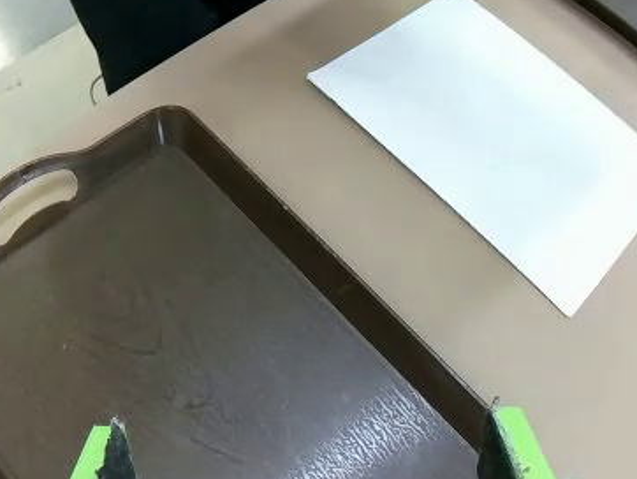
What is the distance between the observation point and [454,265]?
18.67 inches

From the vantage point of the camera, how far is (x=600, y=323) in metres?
0.463

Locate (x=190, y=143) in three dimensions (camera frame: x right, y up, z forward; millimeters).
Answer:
(-100, 75, 486)

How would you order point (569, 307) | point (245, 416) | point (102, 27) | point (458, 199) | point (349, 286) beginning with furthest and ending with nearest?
point (102, 27), point (458, 199), point (569, 307), point (349, 286), point (245, 416)

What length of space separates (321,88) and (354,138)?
58 millimetres

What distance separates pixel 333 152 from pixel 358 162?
0.86 inches

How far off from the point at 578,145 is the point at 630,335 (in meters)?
0.181

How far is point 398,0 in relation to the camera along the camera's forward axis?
1.986 feet

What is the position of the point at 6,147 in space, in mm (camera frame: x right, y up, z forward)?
(-816, 243, 1512)

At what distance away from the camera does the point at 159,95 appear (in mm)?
523

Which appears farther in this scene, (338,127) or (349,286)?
(338,127)

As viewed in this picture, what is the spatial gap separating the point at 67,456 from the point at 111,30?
49.6 cm

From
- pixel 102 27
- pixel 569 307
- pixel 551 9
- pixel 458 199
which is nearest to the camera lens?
pixel 569 307

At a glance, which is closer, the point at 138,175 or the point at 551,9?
the point at 138,175

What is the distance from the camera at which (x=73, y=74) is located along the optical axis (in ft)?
5.392

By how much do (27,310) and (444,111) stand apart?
1.240ft

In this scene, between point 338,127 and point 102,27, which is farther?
point 102,27

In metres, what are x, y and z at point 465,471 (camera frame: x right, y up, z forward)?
(0.099, -0.154, 0.398)

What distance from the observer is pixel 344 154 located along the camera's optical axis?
51.0 centimetres

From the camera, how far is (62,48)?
168.8 centimetres

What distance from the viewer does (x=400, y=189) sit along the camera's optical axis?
500 mm

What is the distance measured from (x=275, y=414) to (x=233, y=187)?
0.172 metres

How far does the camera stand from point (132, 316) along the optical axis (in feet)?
1.394
